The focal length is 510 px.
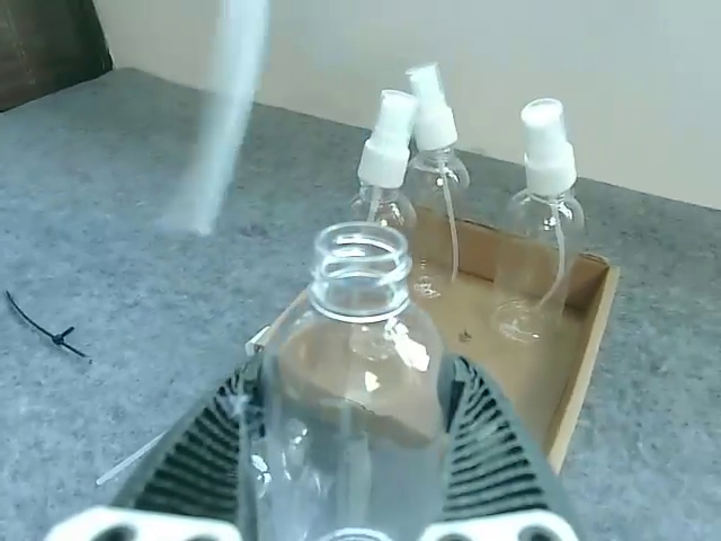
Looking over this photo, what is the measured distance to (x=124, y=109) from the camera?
588 mm

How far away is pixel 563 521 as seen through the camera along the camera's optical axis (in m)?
0.071

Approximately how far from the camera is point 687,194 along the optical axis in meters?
0.419

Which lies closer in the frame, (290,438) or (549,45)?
(290,438)

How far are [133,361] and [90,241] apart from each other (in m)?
0.143

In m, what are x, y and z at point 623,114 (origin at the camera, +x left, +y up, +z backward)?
(-0.201, 0.126, -0.410)

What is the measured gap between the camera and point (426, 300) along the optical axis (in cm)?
33.8

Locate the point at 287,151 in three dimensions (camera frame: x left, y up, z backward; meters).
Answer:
(0.085, 0.119, -0.506)

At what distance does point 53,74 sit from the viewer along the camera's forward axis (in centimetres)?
64.6

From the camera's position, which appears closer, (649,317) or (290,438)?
(290,438)

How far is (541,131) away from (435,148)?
64mm

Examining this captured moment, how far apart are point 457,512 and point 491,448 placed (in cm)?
1.4

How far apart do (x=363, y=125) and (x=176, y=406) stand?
0.361 m

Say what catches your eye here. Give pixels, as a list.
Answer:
- clear bottle (357, 371)
- black cable tie (39, 328)

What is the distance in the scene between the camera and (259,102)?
0.598m

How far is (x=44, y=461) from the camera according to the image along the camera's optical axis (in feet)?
0.846

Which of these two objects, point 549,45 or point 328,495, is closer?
point 328,495

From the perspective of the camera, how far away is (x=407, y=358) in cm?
9.8
